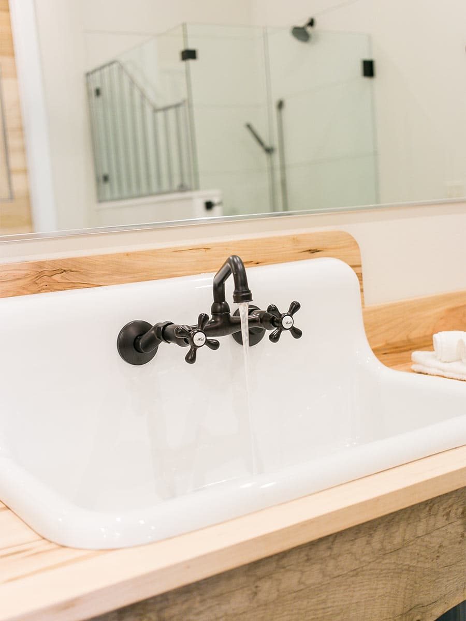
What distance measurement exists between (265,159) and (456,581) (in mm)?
795

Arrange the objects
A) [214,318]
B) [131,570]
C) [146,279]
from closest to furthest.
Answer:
1. [131,570]
2. [214,318]
3. [146,279]

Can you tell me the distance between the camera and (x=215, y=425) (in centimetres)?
111

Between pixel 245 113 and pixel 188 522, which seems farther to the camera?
pixel 245 113

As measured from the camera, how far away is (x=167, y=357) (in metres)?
1.08

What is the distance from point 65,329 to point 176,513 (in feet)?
1.46

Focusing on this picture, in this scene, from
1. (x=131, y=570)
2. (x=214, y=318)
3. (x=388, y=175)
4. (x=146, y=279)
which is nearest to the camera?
(x=131, y=570)

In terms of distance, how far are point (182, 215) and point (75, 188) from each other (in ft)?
0.63

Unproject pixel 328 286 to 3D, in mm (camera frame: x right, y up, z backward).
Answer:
(171, 43, -1255)

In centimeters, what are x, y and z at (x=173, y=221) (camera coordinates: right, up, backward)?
(-10, 15, -120)

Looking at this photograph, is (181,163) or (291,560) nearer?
(291,560)

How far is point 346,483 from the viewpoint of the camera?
0.73 m

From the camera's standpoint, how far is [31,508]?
680mm

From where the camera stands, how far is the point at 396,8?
4.81 ft

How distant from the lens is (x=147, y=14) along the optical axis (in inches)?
46.5

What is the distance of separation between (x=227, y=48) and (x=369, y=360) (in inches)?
24.1

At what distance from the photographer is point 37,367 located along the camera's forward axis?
3.21 feet

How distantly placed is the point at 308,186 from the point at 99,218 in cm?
43

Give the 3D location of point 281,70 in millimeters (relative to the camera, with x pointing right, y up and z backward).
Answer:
(92, 450, -1311)

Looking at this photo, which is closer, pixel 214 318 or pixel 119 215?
pixel 214 318

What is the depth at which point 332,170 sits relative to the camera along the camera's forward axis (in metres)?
1.39

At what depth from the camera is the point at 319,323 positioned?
4.08 feet

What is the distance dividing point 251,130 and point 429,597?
0.83 metres
